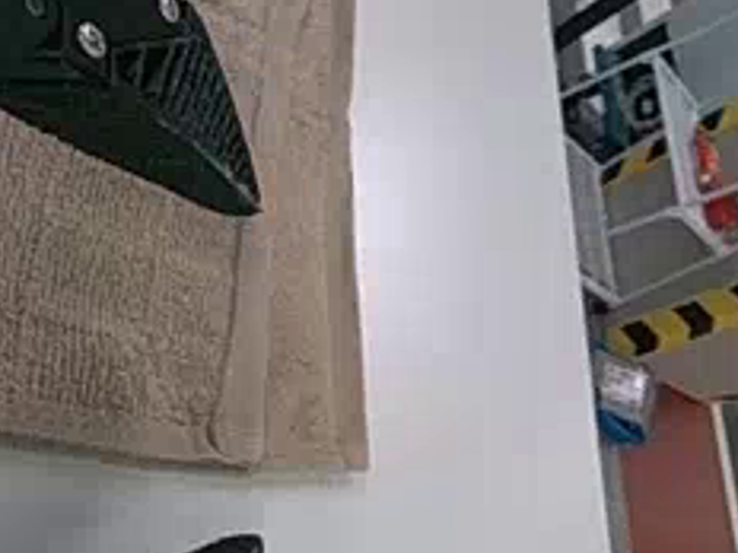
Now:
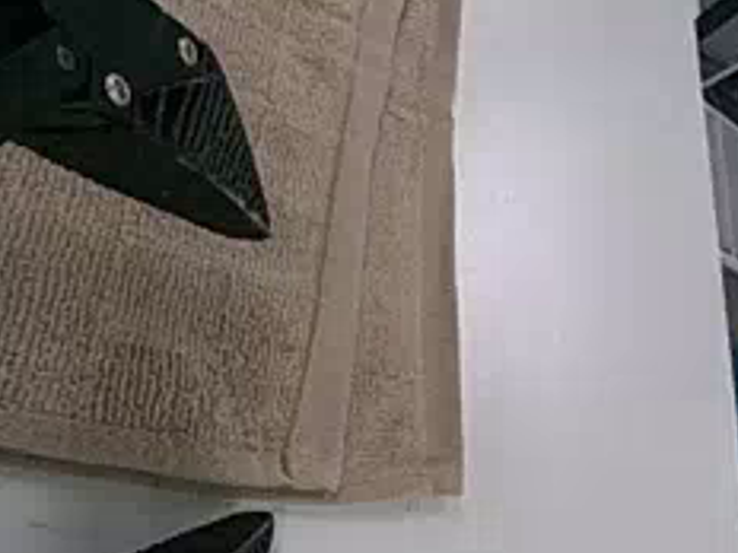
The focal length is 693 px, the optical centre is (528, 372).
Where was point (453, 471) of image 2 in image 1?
[360, 449]
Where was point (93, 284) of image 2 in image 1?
[21, 263]
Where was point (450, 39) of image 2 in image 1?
[346, 51]
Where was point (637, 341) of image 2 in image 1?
[511, 336]
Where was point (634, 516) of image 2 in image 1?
[511, 490]
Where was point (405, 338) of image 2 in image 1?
[314, 326]
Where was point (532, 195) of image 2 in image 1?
[419, 200]
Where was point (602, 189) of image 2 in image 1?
[479, 198]
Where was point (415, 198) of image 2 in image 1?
[318, 198]
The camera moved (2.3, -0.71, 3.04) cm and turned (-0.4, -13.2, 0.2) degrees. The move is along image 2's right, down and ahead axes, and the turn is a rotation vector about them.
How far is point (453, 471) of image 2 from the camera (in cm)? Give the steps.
Same point in image 1: (360, 449)
Lens distortion: small
With the camera's turn undone = (360, 449) rotated by (0.4, 13.2, -0.2) degrees = (523, 442)
Disparity in x = 523 - 453 = 70 px
Pixels from centre = 523 - 528 = -5 px
Depth = (focal length · move right - pixels from centre · move ahead) / disparity = (693 · 2.3 - (-5) · 3.04) / 70 = (1593.9 - (-15.2)) / 70 = 1609.1 / 70 = 23.0 cm
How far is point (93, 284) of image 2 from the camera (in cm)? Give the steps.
Same point in image 1: (21, 263)
Lens distortion: small
With the camera's turn undone = (21, 263) rotated by (0.4, 13.2, -0.2) degrees = (233, 273)
Disparity in x = 233 - 93 = 140 px
Pixels from centre = 233 - 528 = -295 px
Depth = (focal length · move right - pixels from centre · move ahead) / disparity = (693 · 2.3 - (-295) · 3.04) / 140 = (1593.9 - (-896.8)) / 140 = 2490.7 / 140 = 17.8 cm
